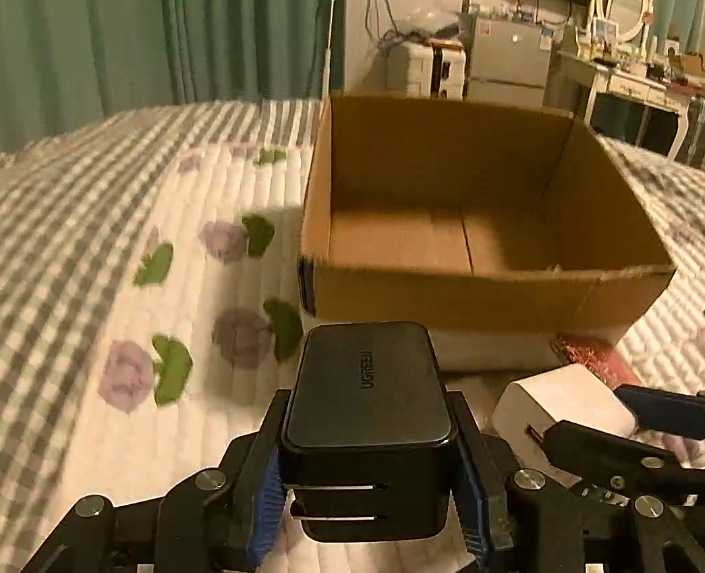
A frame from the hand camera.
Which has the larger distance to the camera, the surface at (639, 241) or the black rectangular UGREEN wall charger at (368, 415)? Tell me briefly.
The surface at (639, 241) lies farther out.
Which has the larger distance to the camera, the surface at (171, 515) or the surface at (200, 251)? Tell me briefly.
The surface at (200, 251) lies farther out.
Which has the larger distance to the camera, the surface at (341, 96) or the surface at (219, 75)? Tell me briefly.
The surface at (219, 75) lies farther out.
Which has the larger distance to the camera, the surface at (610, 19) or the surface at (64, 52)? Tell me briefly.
The surface at (610, 19) lies farther out.
